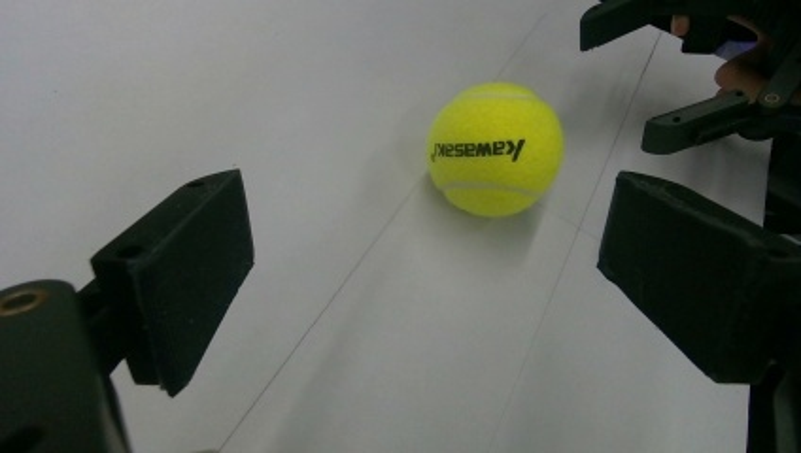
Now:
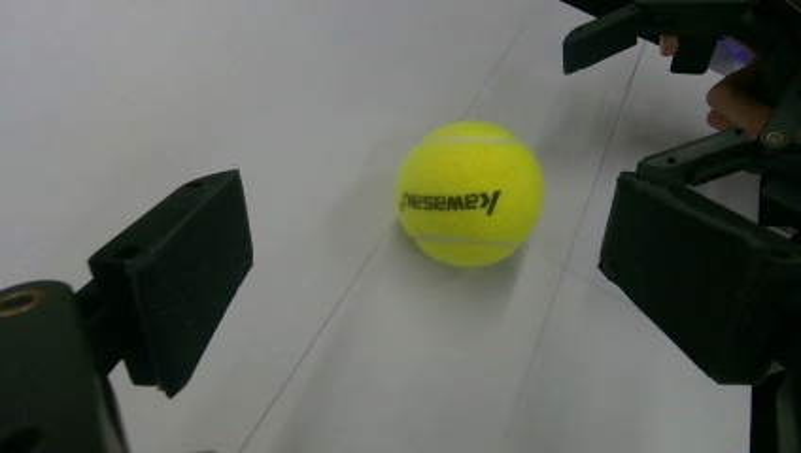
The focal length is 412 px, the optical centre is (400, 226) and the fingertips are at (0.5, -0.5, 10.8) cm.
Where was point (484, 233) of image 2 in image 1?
[509, 178]
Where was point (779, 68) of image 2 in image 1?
[781, 44]
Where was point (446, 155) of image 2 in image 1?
[476, 107]
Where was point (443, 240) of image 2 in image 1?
[470, 187]
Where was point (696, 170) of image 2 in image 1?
[699, 129]
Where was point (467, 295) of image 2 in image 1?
[488, 246]
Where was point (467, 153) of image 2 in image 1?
[495, 106]
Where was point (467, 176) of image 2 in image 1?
[495, 125]
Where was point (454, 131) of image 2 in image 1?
[483, 88]
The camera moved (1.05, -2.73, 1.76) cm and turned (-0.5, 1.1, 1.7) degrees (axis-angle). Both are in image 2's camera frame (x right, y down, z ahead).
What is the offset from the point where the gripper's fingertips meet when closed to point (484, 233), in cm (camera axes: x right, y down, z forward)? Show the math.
Same point in image 1: (509, 178)
Lens distortion: small
Corrected for the turn = (509, 178) rotated by (0.5, -1.1, -1.7) degrees = (499, 172)
Disparity in y = 172 - 233 = -61 px
Pixels from centre = 172 - 226 = -54 px
Depth = (focal length × move down - pixels from centre × move ahead) / disparity = (412 × (-2.73) - (-54) × 1.76) / (-61) = (-1124.76 - (-95.04)) / (-61) = -1029.72 / (-61) = 16.9 cm
Right of the camera = (x - centre x) × depth / focal length = (484 - 400) × 16.9 / 412 = 3.4 cm
Down from the camera = (y - centre y) × depth / focal length = (233 - 226) × 16.9 / 412 = 0.3 cm
Offset = (right, down, depth) - fingertips = (3.4, 0.3, 16.9) - (0.5, -0.5, 10.8) = (2.9, 0.8, 6.1) cm
Would closing now pinch that exact spot? no
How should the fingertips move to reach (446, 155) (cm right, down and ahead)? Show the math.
Same point in image 1: (476, 107)
Lens distortion: small
Corrected for the turn = (476, 107) rotated by (0.5, -1.1, -1.7) degrees = (464, 101)
Disparity in y = 101 - 155 = -54 px
Pixels from centre = 101 - 226 = -125 px
Depth = (focal length × move down - pixels from centre × move ahead) / disparity = (412 × (-2.73) - (-125) × 1.76) / (-54) = (-1124.76 - (-220)) / (-54) = -904.76 / (-54) = 16.8 cm
Right of the camera = (x - centre x) × depth / focal length = (446 - 400) × 16.8 / 412 = 1.9 cm
Down from the camera = (y - centre y) × depth / focal length = (155 - 226) × 16.8 / 412 = -2.9 cm
Offset = (right, down, depth) - fingertips = (1.9, -2.9, 16.8) - (0.5, -0.5, 10.8) = (1.4, -2.4, 6.0) cm
Would closing now pinch that exact spot? no
